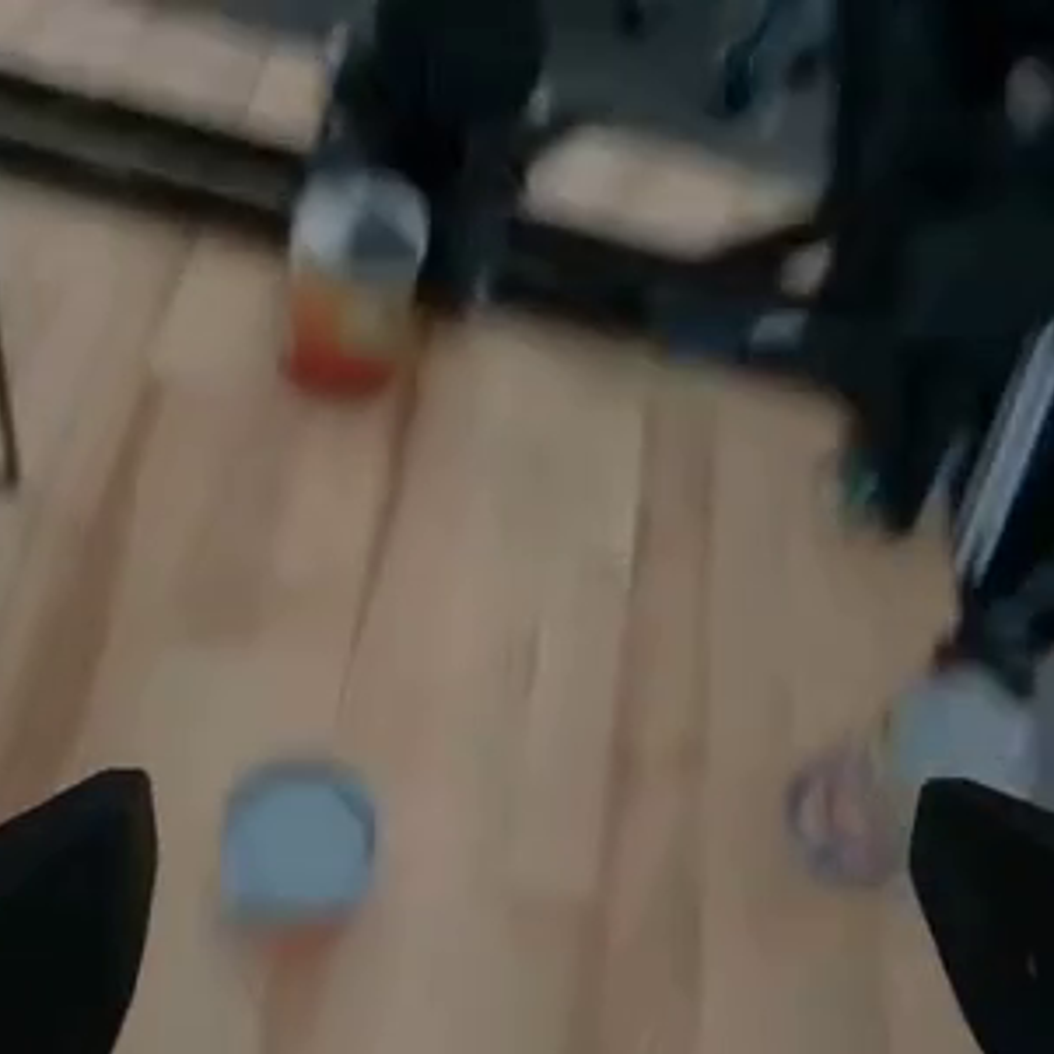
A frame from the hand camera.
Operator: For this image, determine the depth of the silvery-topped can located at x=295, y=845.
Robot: 0.453 meters
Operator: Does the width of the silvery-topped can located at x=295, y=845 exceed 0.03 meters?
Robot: yes
